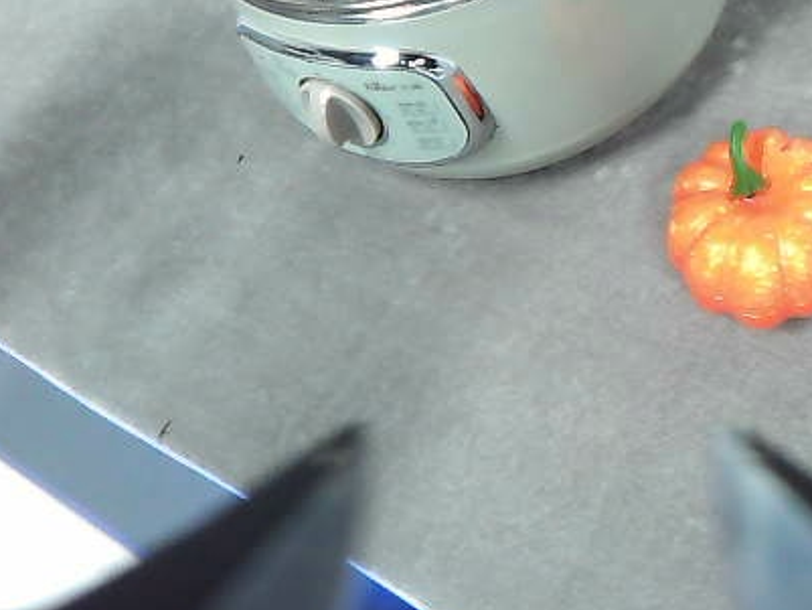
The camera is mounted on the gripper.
what sideways move puts the gripper in line with the pot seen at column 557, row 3 (m)? For the fingers to line up with the pot, the hand should shift 0.006m right.
Would the hand remain short of the green stem following a 0.099m forward move along its axis? Write 1 for yes and 0 for no. 1
Would the hand remain short of the pot following a 0.6m forward move along its axis? Write 1 for yes and 0 for no. 0
Sideways adjustment for the green stem (m)? To line the gripper up with the green stem, it needs to move 0.083m right.
wrist camera: gripper needs up or down to point at the pot? In this camera frame, the fingers aim at the pot once they move up.
